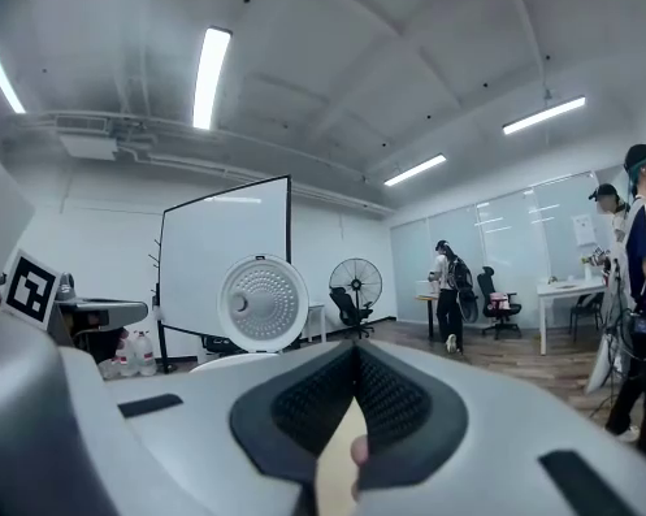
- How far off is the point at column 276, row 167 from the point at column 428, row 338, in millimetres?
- about 4071 millimetres
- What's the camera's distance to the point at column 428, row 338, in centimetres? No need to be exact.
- about 286 centimetres
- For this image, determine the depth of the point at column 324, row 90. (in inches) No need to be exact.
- about 92 inches
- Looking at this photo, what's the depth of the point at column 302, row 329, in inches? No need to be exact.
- about 20 inches
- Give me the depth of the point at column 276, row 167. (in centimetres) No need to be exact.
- about 344 centimetres
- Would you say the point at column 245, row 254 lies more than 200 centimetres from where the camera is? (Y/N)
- N
